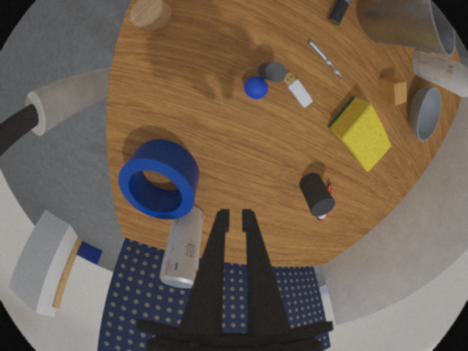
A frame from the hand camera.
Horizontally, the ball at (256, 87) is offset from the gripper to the right.
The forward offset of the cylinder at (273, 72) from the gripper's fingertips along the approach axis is 8.0 centimetres.
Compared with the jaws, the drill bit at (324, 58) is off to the right.
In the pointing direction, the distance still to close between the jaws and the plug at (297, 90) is 11.5 centimetres.
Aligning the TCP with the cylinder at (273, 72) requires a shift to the right.
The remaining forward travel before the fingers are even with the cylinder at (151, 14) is 9.2 centimetres.
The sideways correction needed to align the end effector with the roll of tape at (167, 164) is 7.3 centimetres left.
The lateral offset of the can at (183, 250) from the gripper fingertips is 7.1 centimetres left.
